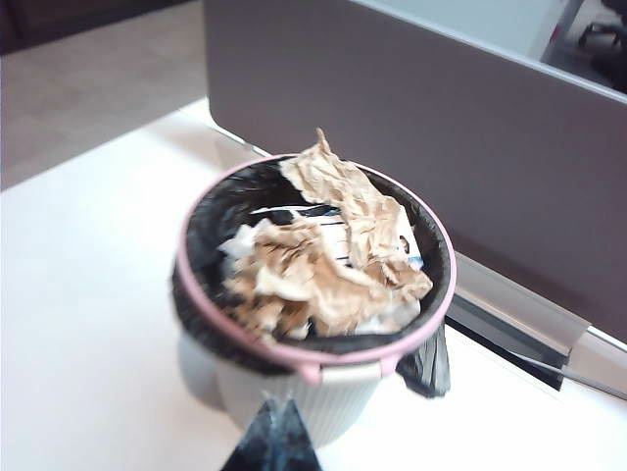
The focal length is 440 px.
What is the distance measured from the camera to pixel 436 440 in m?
0.555

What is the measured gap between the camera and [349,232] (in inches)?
16.27

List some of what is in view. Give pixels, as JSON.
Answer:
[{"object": "trash can", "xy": [313, 392]}]

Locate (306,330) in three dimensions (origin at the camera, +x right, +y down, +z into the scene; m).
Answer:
(-0.010, 0.076, 0.352)

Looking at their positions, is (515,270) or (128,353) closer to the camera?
(128,353)

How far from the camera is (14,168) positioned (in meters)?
1.864

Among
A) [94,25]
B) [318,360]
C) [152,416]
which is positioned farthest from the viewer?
[94,25]

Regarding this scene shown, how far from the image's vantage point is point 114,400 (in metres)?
0.537

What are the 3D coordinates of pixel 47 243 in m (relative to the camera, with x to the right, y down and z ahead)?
(-0.419, 0.015, 0.691)

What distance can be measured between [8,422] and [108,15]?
320.1 centimetres

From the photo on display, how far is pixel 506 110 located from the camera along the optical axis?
580 millimetres

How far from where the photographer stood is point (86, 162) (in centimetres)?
84.0

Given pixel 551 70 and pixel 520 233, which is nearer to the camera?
pixel 551 70

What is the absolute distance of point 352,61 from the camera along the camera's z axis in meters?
0.667

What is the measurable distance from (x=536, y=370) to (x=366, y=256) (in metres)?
0.409

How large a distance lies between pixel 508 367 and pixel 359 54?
50.3 cm

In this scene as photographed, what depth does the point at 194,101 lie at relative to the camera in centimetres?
243.3

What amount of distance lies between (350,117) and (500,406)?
18.85 inches
